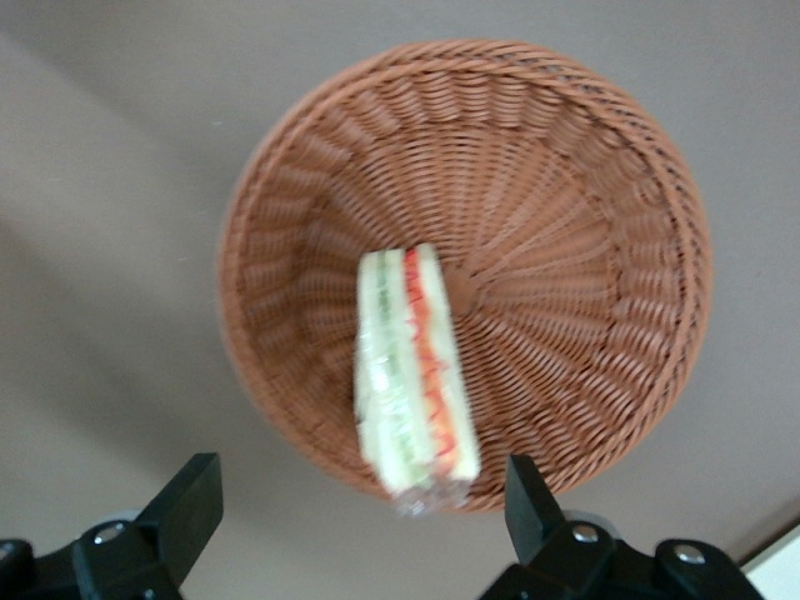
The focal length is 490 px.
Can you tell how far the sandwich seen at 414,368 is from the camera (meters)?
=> 0.267 m.
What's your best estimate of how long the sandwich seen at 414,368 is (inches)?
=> About 6.1 in, I think.
